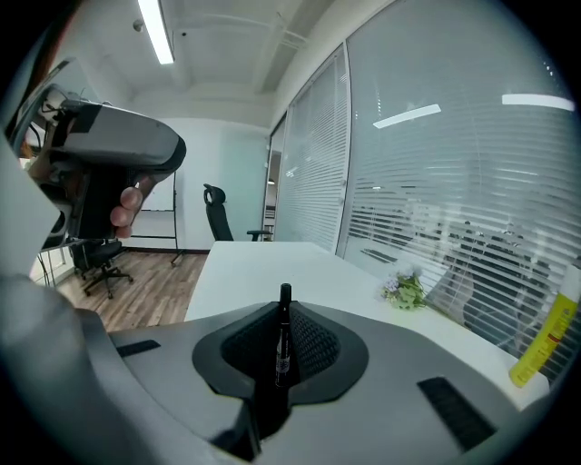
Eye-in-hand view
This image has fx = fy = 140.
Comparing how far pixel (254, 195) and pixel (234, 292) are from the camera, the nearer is pixel (234, 292).
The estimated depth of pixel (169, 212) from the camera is 170.2cm.
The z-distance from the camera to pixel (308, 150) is 98.6cm.
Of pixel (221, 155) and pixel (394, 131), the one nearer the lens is pixel (394, 131).
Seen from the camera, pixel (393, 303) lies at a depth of 28.9cm.
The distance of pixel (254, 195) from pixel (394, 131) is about 216.5cm.
